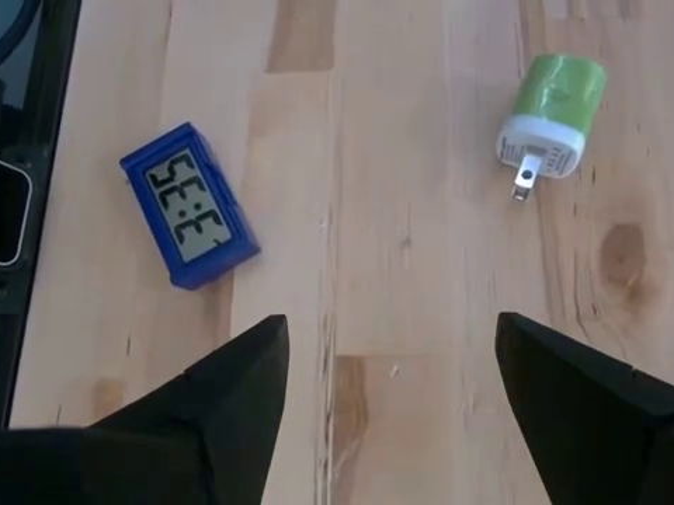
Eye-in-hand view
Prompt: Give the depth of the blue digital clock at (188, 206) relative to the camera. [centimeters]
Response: approximately 19.1 cm

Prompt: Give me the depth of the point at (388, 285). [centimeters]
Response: approximately 18.2 cm

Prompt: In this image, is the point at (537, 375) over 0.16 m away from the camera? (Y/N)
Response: N

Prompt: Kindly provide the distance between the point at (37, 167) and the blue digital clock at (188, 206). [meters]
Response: approximately 0.087 m

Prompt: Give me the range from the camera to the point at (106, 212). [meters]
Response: approximately 0.211 m

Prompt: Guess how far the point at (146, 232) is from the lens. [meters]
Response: approximately 0.206 m

